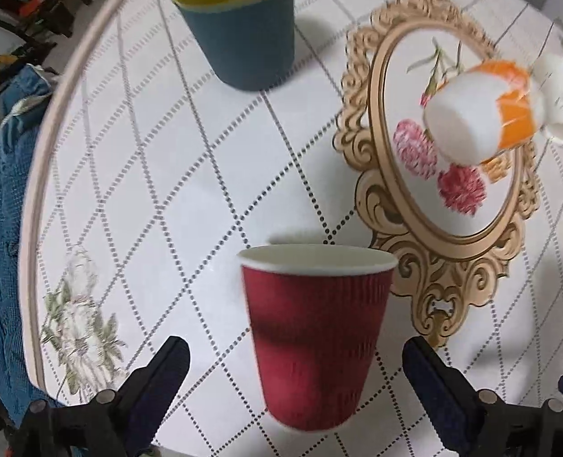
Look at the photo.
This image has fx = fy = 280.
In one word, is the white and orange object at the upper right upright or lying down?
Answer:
lying
For the log: distance between the surface at (333, 123) and the glossy patterned worktop at (185, 206)? Give it in centimetres.
Answer:
13.7
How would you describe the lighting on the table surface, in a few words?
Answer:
bright, with some glare
how far is the surface at (116, 169) from the ribbed red paper cup at (316, 337) in real life
Give it in centimetres.
Answer:
22.9
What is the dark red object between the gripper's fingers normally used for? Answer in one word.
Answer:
drinking
